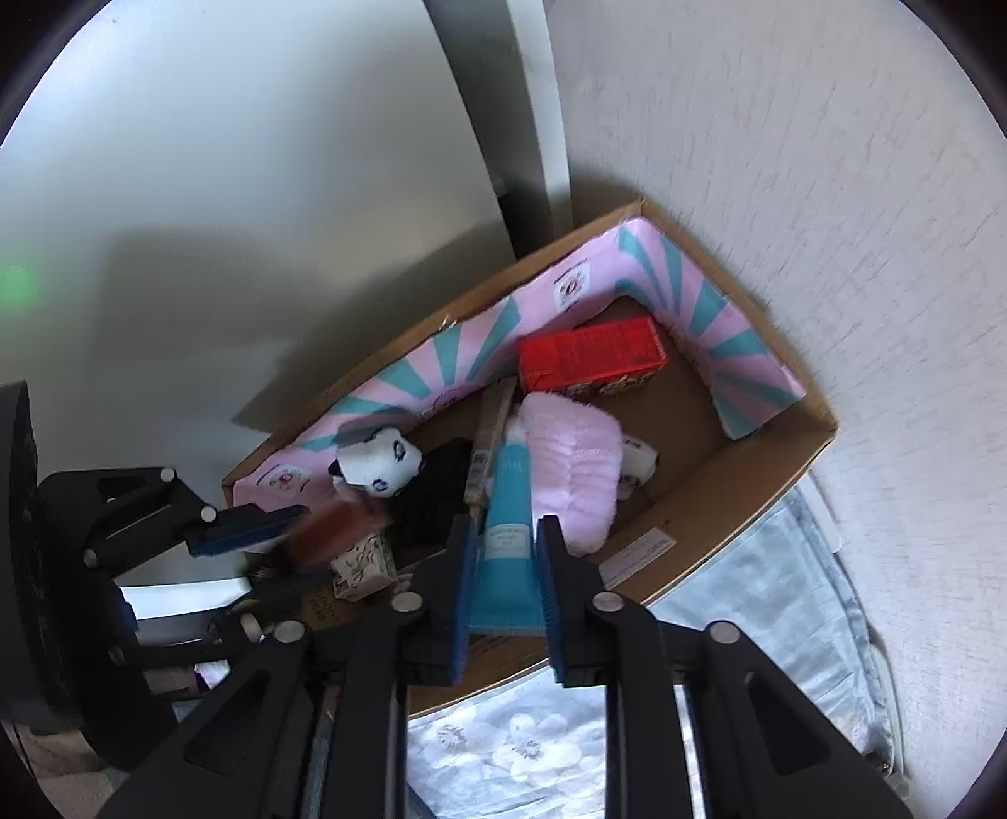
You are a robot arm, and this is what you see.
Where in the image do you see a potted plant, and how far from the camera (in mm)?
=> No potted plant in view, so I can't say.
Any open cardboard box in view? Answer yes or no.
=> yes
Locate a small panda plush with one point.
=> (378,463)
